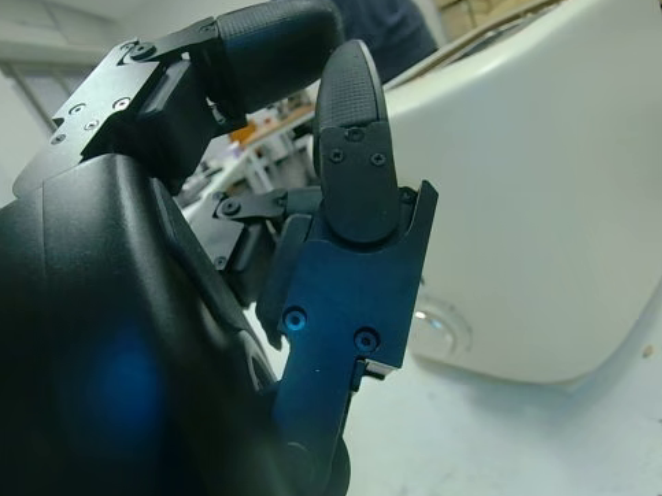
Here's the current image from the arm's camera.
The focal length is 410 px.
Input: Find the distance between the point at column 655, row 74 and the camera. Tell me briefly.
Output: It's 28.8 centimeters away.
Input: What's the camera depth reading for the point at column 648, row 204? Tell me briefly.
Output: The depth is 28.4 centimeters.
Input: Depth of the round knob @ column 444, row 325 from the viewer? Tell me briefly.
Output: Roughly 27.0 centimeters.
Input: Which of the point at column 468, row 133 or the point at column 633, row 276 is the shorter distance from the camera? Tell me briefly.
Output: The point at column 468, row 133 sits closer.
Input: How far does the camera sit from the point at column 485, row 239? Tell me briefly.
Output: Depth: 22.4 centimeters.
